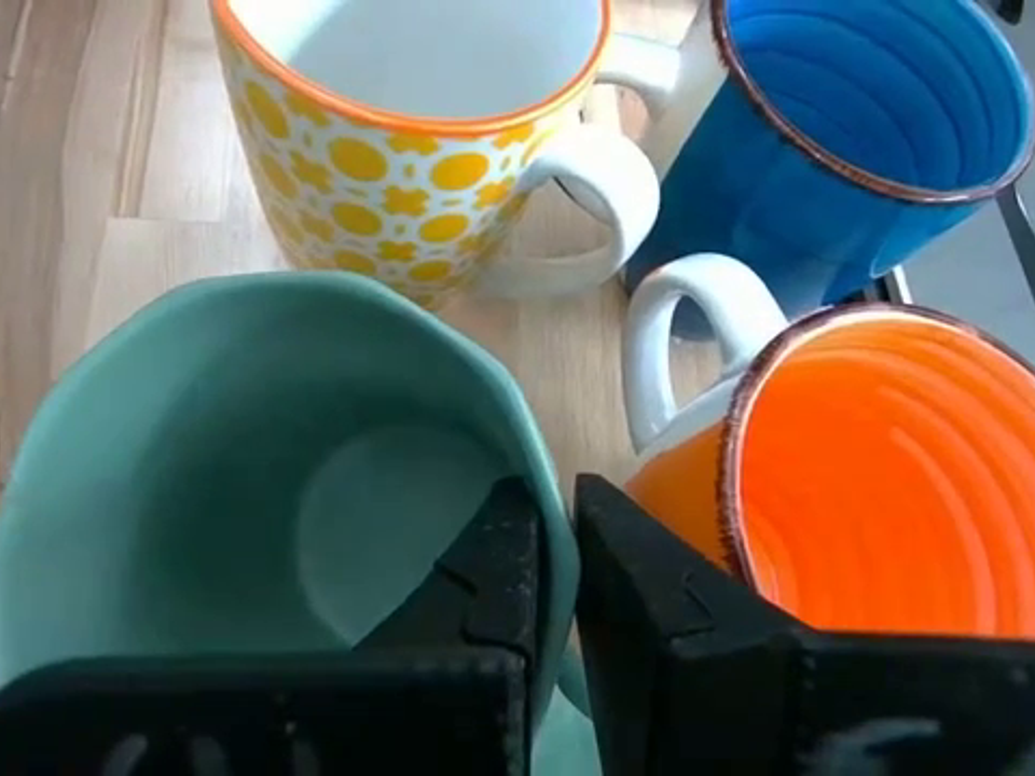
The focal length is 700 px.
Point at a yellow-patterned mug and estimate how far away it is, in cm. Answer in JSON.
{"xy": [397, 139], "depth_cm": 13.0}
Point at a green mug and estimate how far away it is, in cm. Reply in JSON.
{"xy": [272, 442], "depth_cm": 13.6}
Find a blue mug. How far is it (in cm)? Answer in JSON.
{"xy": [844, 111], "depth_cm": 21.3}
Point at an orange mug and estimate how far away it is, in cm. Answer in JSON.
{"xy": [882, 473], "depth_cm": 16.7}
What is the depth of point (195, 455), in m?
0.125
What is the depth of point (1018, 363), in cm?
13.7
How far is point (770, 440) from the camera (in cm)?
17.1
